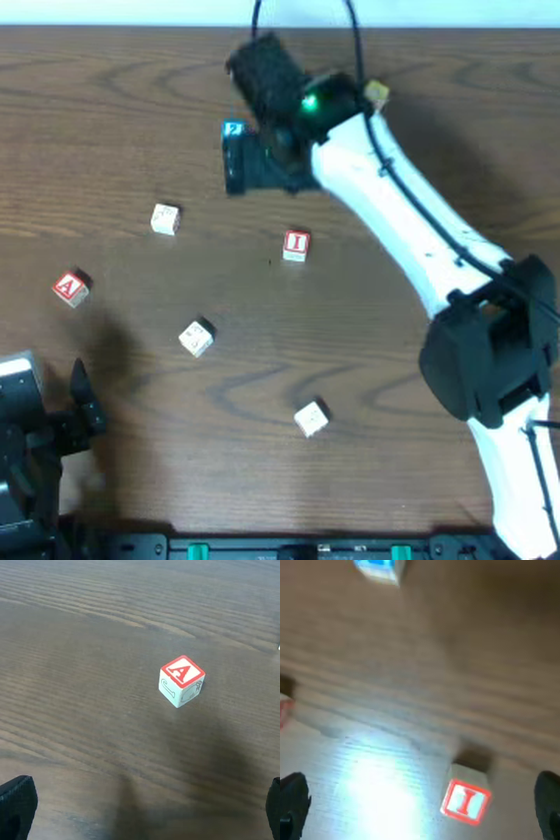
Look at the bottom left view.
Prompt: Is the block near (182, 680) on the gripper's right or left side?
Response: Right.

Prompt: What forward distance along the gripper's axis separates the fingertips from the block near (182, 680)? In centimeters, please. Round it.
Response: 13 cm.

